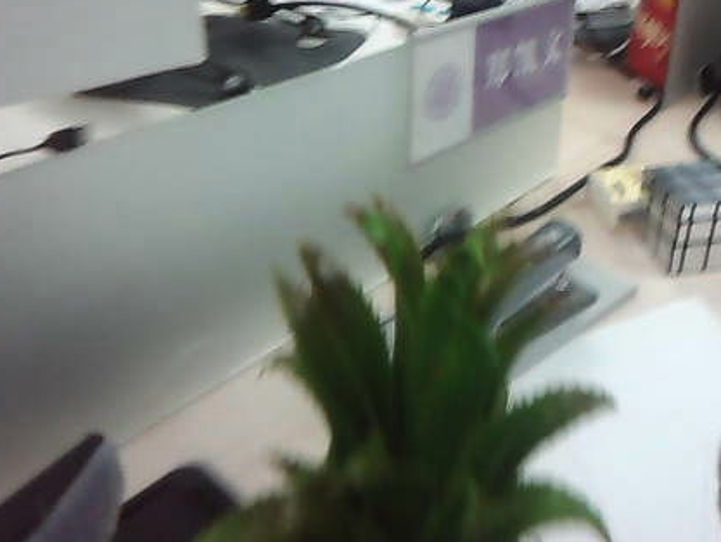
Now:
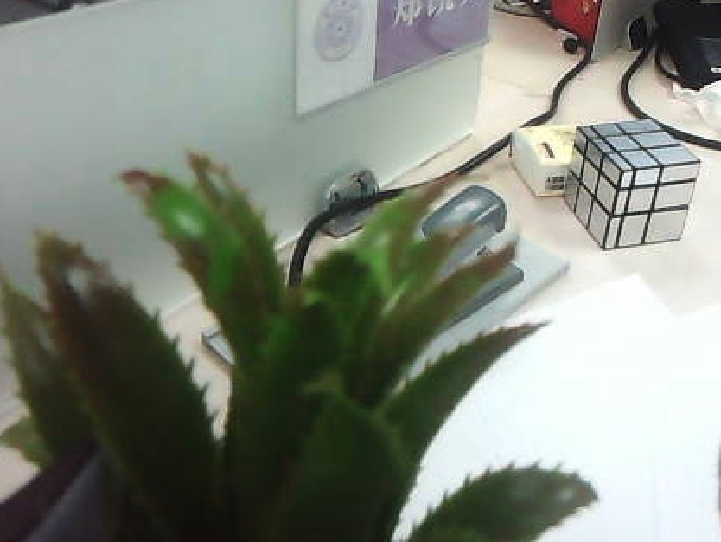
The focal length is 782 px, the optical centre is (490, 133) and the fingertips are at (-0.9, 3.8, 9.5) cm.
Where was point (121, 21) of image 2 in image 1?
[286, 97]
